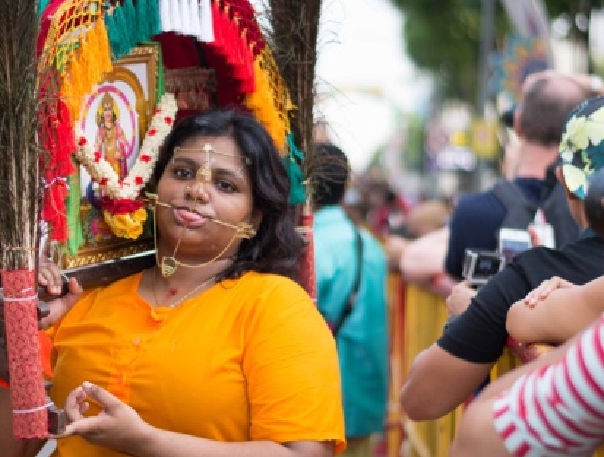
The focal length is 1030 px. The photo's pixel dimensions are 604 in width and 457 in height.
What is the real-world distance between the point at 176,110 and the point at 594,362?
68.8 inches

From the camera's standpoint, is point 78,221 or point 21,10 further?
point 78,221

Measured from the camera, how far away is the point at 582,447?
5.15ft

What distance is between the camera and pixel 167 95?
9.81 ft

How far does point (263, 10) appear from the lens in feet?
10.1

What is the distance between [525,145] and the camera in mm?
4212

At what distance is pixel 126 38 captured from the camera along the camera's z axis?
2.67m

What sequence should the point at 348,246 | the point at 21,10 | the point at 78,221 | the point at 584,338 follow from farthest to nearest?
the point at 348,246
the point at 78,221
the point at 21,10
the point at 584,338

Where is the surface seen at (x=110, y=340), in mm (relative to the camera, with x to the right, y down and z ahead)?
(-485, 285, 2600)

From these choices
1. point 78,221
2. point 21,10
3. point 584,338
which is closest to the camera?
point 584,338

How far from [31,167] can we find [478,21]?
2766 cm

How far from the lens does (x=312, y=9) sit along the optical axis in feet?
10.1

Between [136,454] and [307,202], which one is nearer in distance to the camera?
[136,454]

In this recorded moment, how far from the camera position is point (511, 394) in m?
1.65

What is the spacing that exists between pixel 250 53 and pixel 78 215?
0.70m

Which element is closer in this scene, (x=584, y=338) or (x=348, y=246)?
(x=584, y=338)

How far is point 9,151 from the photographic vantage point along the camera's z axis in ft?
7.64

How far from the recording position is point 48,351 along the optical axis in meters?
2.60

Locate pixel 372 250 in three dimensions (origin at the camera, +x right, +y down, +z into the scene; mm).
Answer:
(345, 107, 5105)

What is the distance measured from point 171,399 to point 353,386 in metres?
2.54

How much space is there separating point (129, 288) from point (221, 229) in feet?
1.05

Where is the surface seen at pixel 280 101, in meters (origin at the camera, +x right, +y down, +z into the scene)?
(-0.07, -0.38, 3.08)

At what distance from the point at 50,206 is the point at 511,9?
1136 centimetres
